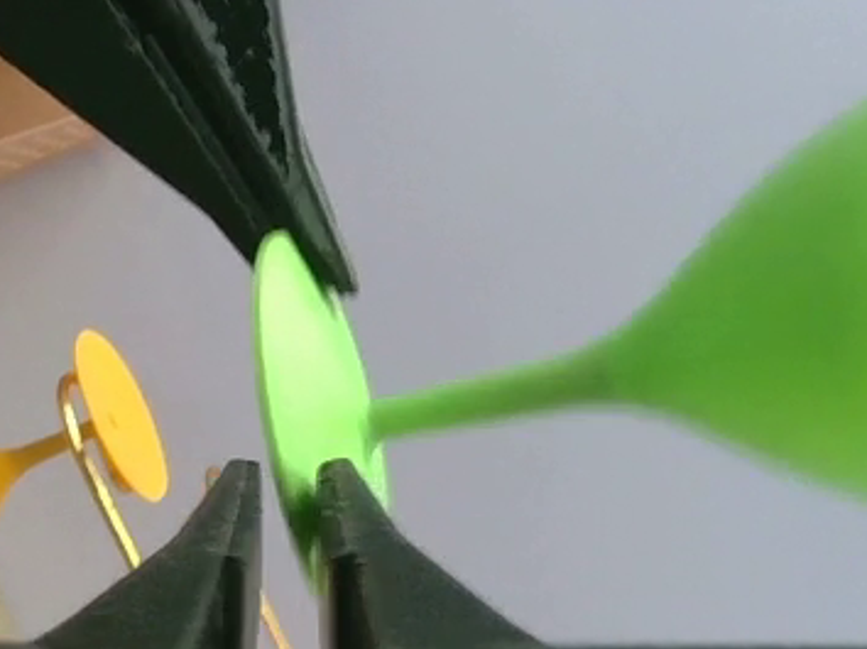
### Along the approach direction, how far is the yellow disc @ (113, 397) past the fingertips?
15.9 cm.

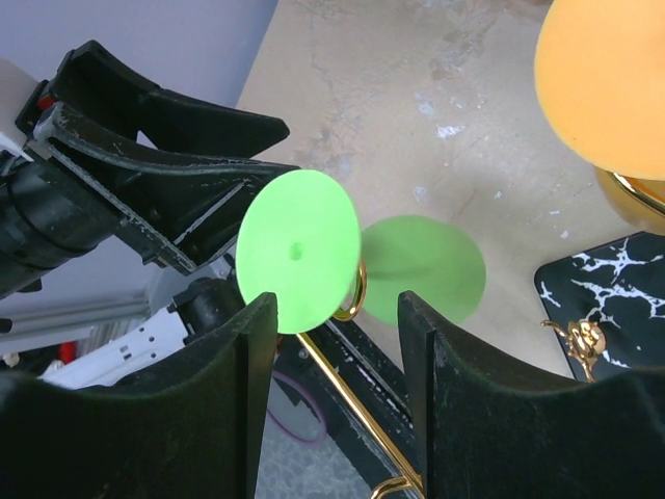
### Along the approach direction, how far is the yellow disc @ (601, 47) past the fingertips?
3.4 cm.

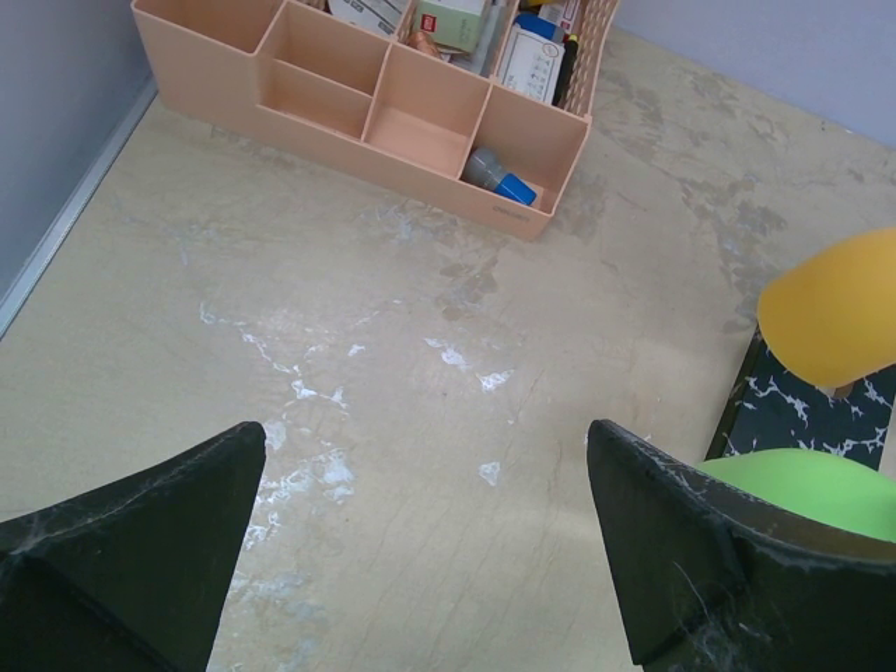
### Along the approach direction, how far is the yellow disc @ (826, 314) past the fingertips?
14.2 cm.

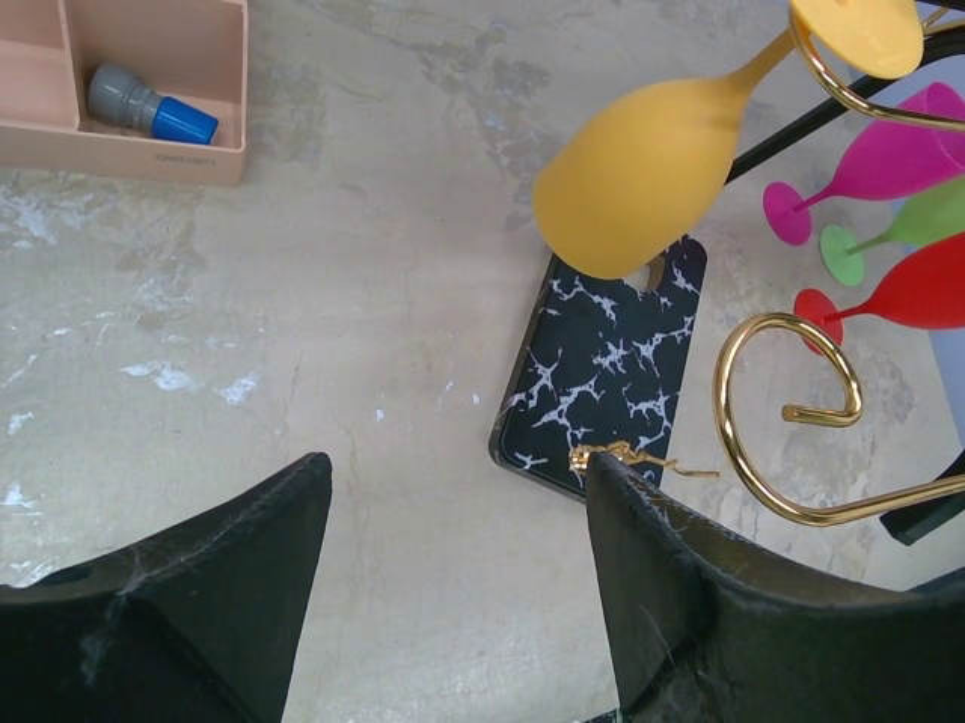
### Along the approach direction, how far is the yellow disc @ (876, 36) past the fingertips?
13.8 cm.

